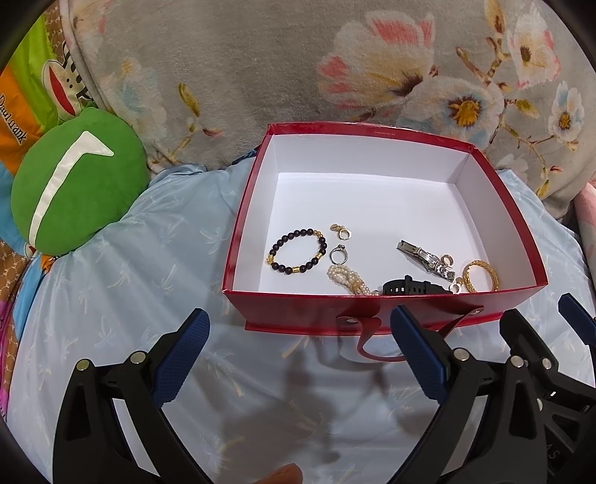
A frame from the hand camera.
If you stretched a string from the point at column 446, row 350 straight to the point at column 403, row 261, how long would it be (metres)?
0.203 m
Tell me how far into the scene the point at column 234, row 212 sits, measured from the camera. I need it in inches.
12.7 in
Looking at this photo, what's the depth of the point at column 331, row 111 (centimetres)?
33.0 cm
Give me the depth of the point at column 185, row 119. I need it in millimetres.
341 mm
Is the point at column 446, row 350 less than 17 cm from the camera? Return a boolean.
true
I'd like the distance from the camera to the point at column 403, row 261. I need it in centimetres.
25.7 cm
